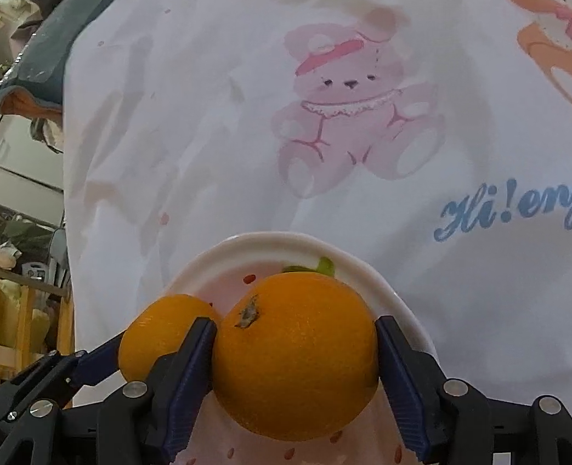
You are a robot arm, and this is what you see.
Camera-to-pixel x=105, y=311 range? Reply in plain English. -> Judging by eye, pixel x=105, y=311 is 0.263 meters from the camera.
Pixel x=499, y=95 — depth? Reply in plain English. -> The z-distance from the camera to pixel x=499, y=95 is 0.127 meters.
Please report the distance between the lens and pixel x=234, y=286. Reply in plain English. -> Seen from the camera, pixel x=234, y=286 lies at a depth of 0.195 meters.
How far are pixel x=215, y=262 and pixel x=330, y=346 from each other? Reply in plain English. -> The distance of pixel x=215, y=262 from pixel x=330, y=346 is about 0.116 meters.
